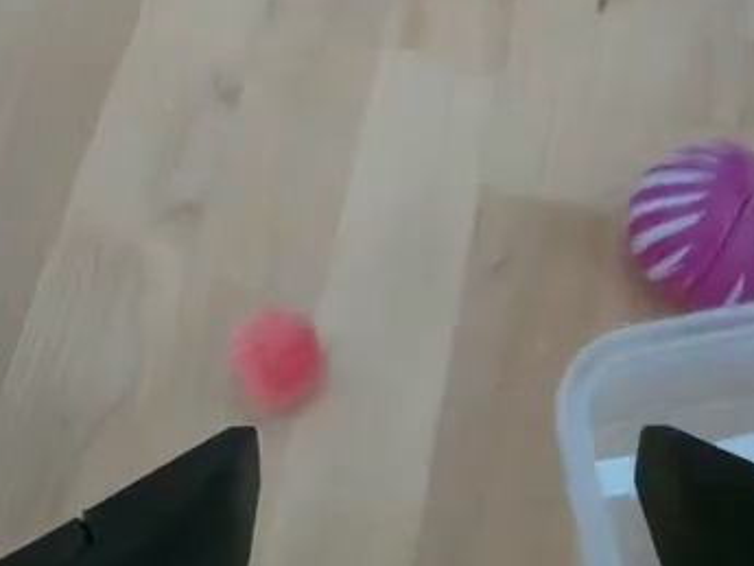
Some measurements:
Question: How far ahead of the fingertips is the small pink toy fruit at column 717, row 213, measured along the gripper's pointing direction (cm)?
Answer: 12.1 cm

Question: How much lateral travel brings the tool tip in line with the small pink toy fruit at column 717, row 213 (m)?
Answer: right 0.090 m

